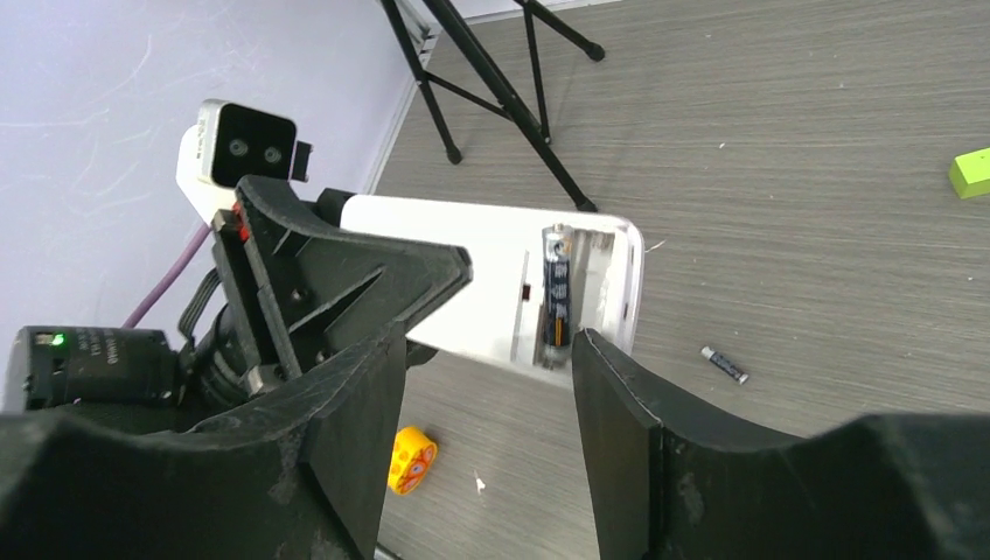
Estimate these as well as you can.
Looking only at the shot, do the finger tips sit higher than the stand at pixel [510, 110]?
no
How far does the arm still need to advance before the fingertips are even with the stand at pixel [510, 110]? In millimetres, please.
333
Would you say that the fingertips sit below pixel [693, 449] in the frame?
no
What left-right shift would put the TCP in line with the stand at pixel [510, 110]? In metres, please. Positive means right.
0.014
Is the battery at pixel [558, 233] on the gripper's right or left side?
right
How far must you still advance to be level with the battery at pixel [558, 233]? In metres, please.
0.027
